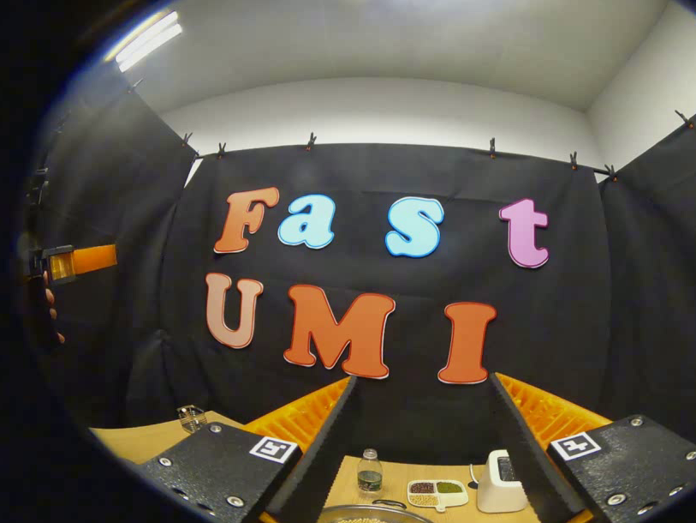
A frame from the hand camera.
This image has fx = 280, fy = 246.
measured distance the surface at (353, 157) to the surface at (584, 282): 92 cm
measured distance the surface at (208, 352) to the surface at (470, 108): 221 cm
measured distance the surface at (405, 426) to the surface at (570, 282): 74 cm
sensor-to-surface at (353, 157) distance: 91 cm
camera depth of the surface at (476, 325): 69 cm
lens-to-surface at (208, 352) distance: 92 cm
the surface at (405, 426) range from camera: 70 cm
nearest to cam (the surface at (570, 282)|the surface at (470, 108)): the surface at (570, 282)
